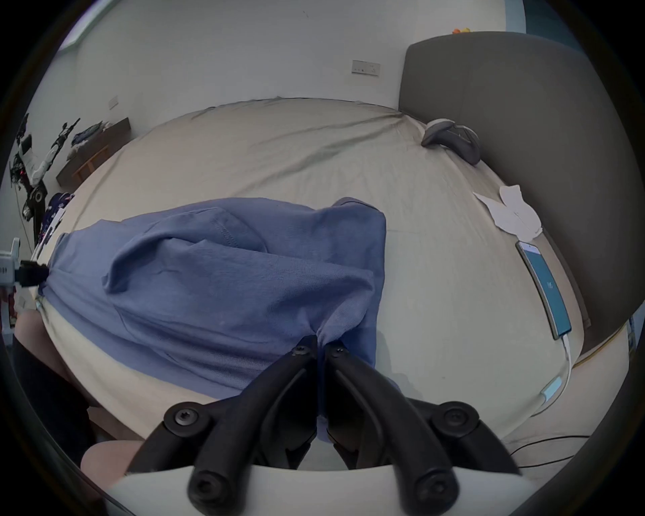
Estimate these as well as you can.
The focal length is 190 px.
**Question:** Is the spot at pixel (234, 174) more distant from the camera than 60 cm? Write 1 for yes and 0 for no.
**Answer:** 0

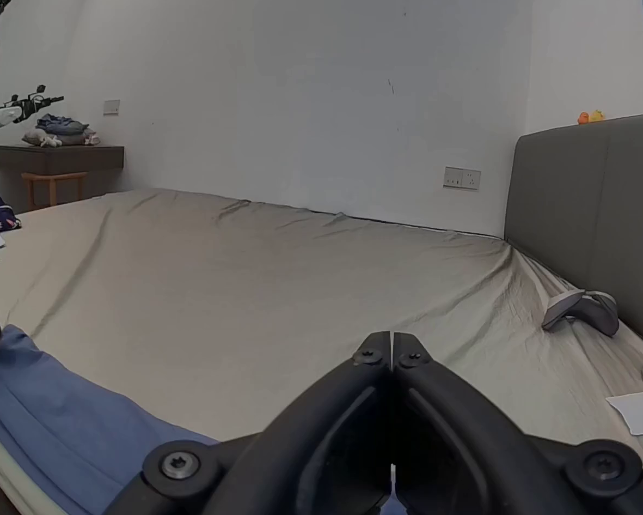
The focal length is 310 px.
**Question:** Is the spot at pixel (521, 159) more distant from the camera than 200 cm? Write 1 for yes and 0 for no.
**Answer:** 0

